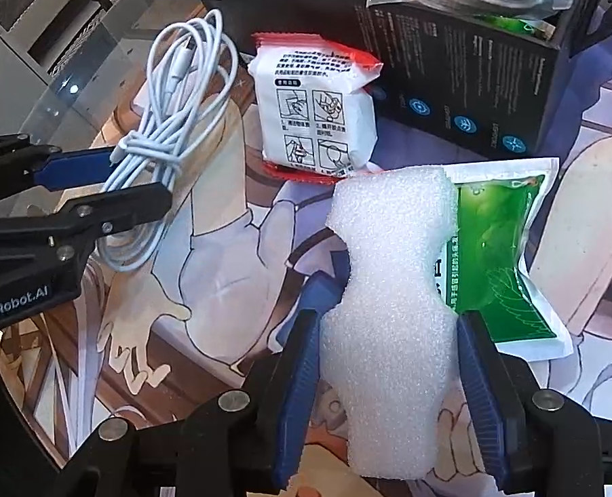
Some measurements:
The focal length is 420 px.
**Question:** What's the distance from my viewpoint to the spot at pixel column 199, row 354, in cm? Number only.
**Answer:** 18.0

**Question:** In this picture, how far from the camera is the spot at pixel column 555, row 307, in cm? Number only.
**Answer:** 13.6

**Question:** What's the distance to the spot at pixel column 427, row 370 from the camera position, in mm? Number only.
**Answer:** 103

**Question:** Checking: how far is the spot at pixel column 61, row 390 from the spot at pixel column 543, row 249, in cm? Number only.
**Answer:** 25.9

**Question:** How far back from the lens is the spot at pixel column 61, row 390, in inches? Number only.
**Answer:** 8.0

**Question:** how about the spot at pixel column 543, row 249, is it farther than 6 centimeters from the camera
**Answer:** Yes

